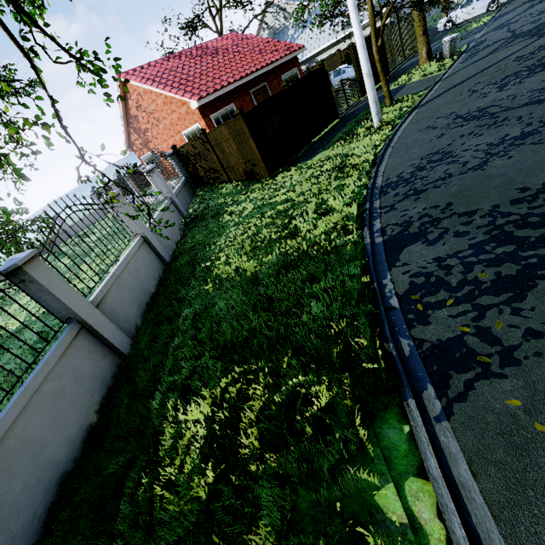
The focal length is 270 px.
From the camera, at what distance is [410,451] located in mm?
2426

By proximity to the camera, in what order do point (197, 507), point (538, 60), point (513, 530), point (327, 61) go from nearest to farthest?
point (513, 530)
point (197, 507)
point (538, 60)
point (327, 61)

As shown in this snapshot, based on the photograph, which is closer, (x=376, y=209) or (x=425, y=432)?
(x=425, y=432)

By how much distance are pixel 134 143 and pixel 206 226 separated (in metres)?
15.7

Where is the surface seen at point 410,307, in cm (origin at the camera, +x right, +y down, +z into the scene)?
(180, 46, 356)

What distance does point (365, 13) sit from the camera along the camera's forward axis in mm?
22391

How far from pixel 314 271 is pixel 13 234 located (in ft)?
88.7

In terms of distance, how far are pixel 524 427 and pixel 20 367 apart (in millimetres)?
9315

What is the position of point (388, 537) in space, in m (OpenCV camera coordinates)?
(0.88, 2.01, 2.06)

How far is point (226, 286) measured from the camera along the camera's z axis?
578cm

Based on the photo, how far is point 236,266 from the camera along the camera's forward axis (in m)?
6.73

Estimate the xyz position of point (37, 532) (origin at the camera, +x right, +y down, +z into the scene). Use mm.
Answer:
(-2833, 3142, 3291)

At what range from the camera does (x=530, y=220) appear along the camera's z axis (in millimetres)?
3754

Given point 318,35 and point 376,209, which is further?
point 318,35

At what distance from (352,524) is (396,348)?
173cm

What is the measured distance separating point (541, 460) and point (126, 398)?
5.14 metres

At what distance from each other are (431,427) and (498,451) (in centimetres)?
47

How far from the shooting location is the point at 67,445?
13.0 ft

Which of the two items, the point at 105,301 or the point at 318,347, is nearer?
the point at 318,347

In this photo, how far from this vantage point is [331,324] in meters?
3.95

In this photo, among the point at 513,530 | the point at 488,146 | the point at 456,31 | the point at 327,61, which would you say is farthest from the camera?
the point at 327,61

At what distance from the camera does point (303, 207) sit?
732 centimetres

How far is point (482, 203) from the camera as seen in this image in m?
4.46
